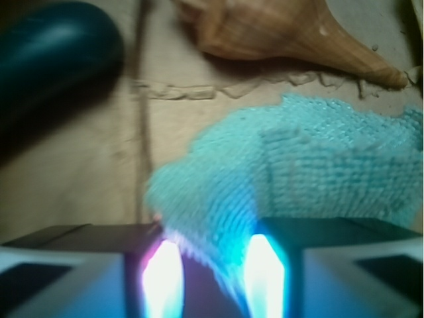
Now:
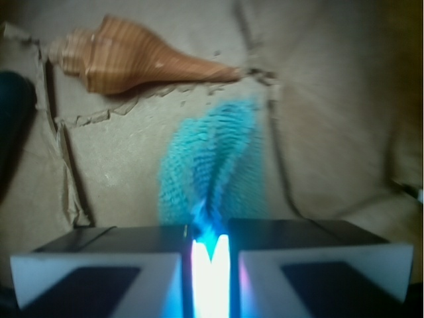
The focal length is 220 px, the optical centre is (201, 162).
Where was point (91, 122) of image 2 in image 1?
[186, 97]
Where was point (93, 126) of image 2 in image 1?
[187, 104]
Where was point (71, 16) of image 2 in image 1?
out of view
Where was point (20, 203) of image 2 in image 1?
[42, 193]
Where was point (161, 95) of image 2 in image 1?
[294, 84]
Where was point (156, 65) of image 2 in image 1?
[320, 30]
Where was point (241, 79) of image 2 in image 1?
[403, 88]
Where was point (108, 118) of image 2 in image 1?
[212, 97]
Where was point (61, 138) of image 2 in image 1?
[136, 111]
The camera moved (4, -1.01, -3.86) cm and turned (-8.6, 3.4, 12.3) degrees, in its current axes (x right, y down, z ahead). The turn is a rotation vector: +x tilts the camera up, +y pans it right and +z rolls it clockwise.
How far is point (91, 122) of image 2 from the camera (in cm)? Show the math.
Match in image 1: (186, 97)
Lens distortion: small
Without the rotation = (186, 97) rotated by (8.6, -3.4, -12.3) degrees = (154, 65)
Parallax in x = 154 - 91 = 63 px
Pixels from centre = 154 - 201 = -47 px
Depth = (focal length · move right - pixels from centre · move ahead) / parallax = (220 · 4 - (-47) · (-3.86)) / 63 = (880 - 181.42) / 63 = 698.58 / 63 = 11.1 cm
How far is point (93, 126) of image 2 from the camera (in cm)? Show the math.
Match in image 1: (187, 104)
Lens distortion: small
Without the rotation = (187, 104) rotated by (8.6, -3.4, -12.3) degrees = (156, 73)
Parallax in x = 156 - 93 = 63 px
Pixels from centre = 156 - 201 = -45 px
Depth = (focal length · move right - pixels from centre · move ahead) / parallax = (220 · 4 - (-45) · (-3.86)) / 63 = (880 - 173.7) / 63 = 706.3 / 63 = 11.2 cm
